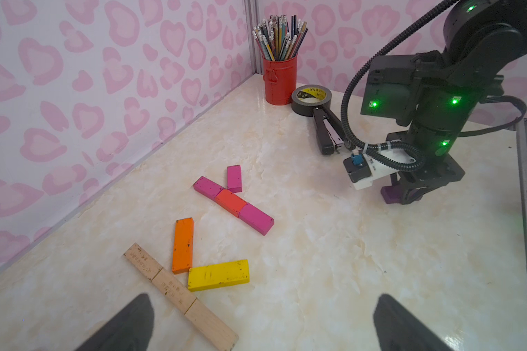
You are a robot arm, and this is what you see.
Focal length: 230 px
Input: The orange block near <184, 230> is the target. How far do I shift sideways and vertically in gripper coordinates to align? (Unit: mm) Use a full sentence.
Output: To line the gripper up with the orange block near <184, 230> in its own frame, it should move 137 mm to the left and 175 mm down.
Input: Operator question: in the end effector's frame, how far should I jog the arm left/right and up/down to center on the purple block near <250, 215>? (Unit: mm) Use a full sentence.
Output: The in-plane displacement from the gripper axis to the purple block near <250, 215> amounts to 22 mm to the left and 159 mm down.
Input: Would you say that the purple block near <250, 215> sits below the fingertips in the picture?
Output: No.
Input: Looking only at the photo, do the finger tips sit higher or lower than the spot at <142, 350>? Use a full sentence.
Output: The finger tips are higher in the photo.
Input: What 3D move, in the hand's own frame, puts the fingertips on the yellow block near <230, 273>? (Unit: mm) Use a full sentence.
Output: The hand-frame displacement from the fingertips to the yellow block near <230, 273> is 49 mm to the left, 192 mm down and 183 mm forward.
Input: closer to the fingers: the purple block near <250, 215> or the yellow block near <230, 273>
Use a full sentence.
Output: Between the purple block near <250, 215> and the yellow block near <230, 273>, the closer to the fingers is the yellow block.
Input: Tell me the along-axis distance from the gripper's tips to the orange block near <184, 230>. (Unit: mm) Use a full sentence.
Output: To be level with the orange block near <184, 230>, the gripper must still advance 255 mm.
